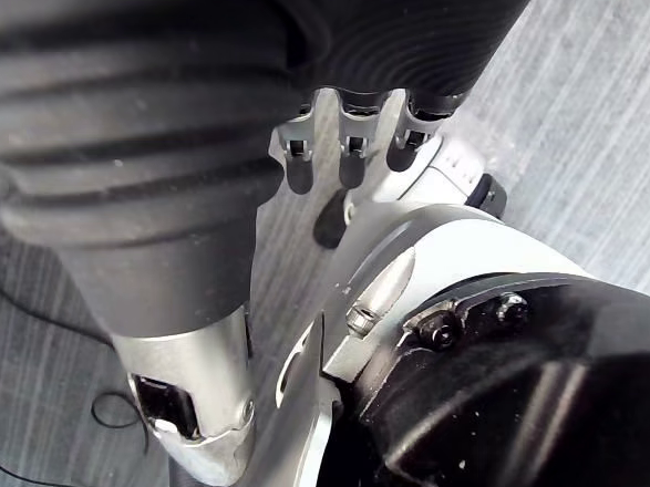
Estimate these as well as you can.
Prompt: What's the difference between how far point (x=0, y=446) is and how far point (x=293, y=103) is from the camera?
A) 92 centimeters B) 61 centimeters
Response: B

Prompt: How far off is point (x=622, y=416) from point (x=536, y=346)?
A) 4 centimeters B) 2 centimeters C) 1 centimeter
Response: B

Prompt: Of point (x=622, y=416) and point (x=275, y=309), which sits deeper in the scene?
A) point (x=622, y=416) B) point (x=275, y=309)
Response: B

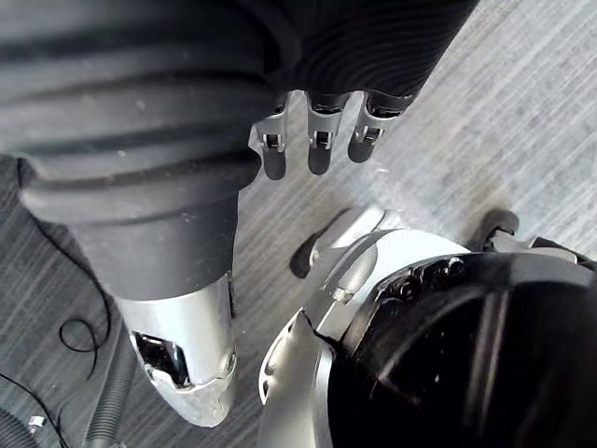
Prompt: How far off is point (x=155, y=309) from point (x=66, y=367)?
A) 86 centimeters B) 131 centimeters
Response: A

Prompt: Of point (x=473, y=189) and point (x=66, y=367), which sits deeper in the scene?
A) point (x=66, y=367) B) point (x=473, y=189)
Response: A

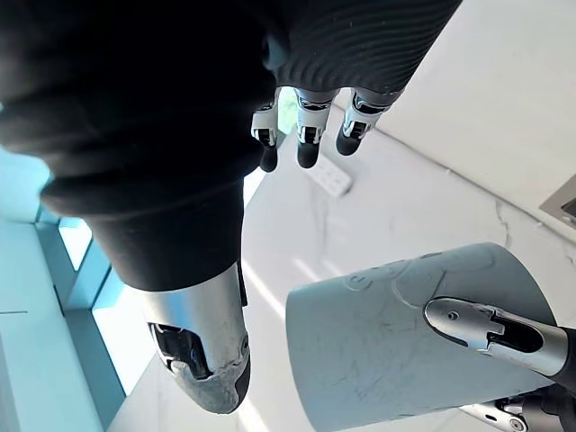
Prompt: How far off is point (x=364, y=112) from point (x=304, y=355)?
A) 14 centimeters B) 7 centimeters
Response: A

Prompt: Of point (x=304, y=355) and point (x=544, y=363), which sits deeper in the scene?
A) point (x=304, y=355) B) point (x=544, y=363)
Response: A

